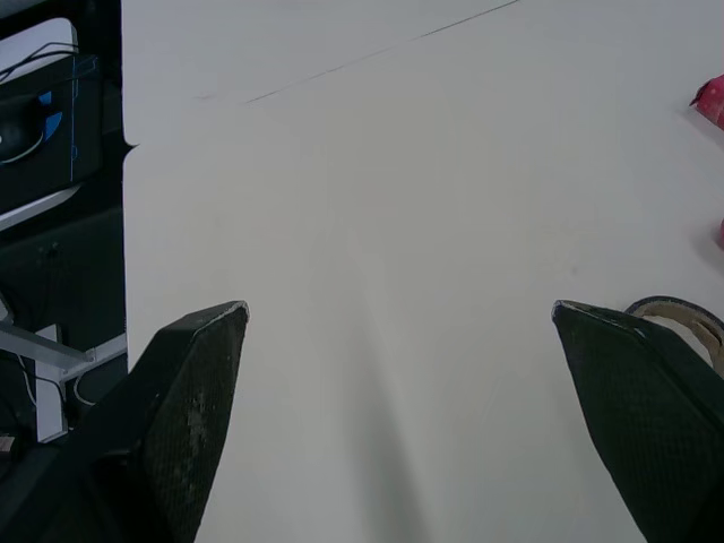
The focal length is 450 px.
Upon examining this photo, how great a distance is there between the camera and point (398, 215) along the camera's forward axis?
237 mm

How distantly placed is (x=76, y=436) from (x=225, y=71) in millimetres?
337

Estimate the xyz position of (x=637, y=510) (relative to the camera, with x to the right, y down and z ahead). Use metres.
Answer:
(0.045, 0.039, 0.072)

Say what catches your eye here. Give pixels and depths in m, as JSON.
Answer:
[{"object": "tape roll", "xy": [679, 316], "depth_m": 0.178}]

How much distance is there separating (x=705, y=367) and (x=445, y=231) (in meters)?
0.164

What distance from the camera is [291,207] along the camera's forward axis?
257 millimetres

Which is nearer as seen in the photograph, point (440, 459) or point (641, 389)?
point (641, 389)

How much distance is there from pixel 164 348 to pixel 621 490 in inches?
3.19

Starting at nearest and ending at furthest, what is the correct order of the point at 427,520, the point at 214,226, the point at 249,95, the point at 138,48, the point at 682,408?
the point at 682,408
the point at 427,520
the point at 214,226
the point at 249,95
the point at 138,48

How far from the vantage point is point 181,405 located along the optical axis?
0.065 meters

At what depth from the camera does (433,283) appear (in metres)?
0.214

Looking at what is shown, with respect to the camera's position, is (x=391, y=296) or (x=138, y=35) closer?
(x=391, y=296)

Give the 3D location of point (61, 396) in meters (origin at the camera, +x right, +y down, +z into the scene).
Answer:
(-0.760, 0.314, 1.085)

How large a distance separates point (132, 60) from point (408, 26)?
0.237 metres

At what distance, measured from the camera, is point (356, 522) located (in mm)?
173

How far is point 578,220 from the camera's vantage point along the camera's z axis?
21.2 cm

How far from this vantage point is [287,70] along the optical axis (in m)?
0.320

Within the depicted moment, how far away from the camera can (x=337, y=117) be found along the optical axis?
28.6cm
